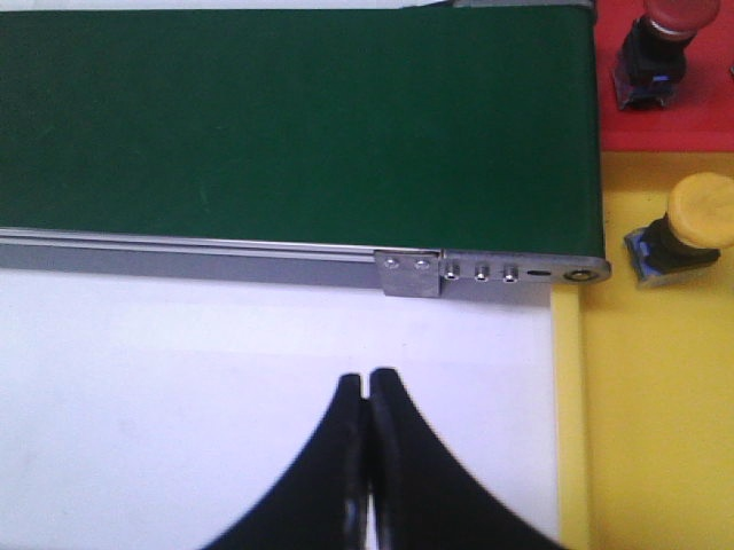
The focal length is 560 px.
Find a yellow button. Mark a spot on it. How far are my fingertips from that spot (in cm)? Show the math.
Where the fingertips would meet: at (377, 416), depth ≈ 11.7 cm
Yellow button: at (702, 199), depth ≈ 26.6 cm
Ahead = object depth − fingertip depth = 26.6 − 11.7 = 14.9 cm
Right of the fingertips ≈ 15.5 cm
Down from the fingertips ≈ -6.1 cm
Straight-line distance = √(ahead² + right² + down²) = √(14.9² + 15.5² + (-6.1)²) = 22.3 cm
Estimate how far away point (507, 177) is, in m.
0.292
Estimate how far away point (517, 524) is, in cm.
6.4
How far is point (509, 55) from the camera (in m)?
0.317
